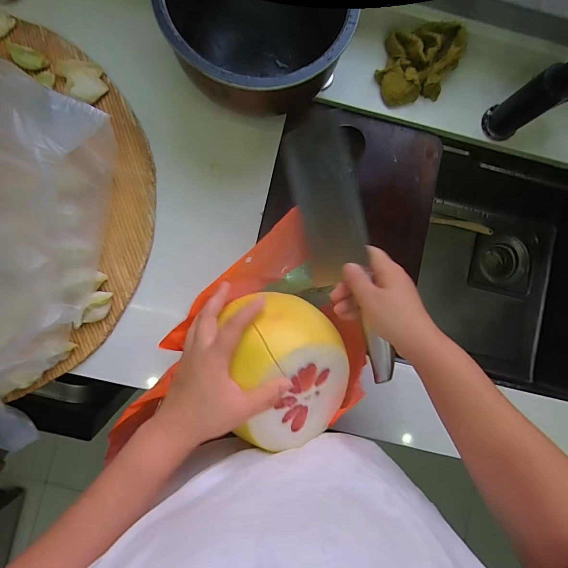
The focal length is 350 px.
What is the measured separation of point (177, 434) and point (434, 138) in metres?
0.532

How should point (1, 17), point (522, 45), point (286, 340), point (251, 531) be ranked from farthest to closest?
point (522, 45) → point (1, 17) → point (286, 340) → point (251, 531)

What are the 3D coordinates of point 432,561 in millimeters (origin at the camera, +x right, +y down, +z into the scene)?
(86, 160, 205)

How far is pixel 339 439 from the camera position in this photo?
14.79 inches

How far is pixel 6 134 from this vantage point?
375 mm

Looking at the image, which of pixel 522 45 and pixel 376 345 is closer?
pixel 376 345

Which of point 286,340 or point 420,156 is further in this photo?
point 420,156

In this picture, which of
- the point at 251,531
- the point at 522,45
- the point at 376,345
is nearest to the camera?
the point at 251,531

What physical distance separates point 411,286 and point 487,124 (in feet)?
1.183

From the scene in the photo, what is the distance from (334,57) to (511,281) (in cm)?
65.9

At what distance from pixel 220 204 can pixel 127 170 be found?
5.33 inches

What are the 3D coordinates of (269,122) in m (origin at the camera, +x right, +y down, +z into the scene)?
(-0.021, -0.238, 0.523)

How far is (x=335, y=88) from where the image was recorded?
53.0 cm

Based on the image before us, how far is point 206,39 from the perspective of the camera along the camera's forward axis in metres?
0.498

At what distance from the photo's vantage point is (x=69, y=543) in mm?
250

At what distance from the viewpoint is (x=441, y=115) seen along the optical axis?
1.776 ft

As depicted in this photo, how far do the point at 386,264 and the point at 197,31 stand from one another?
42.2cm

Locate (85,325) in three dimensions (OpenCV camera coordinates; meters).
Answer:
(-0.259, 0.054, 0.463)

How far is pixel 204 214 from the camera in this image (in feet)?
1.819

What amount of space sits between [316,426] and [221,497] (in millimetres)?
145

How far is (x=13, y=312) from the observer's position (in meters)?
0.366

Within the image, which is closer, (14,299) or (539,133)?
(14,299)

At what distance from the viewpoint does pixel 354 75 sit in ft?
1.744
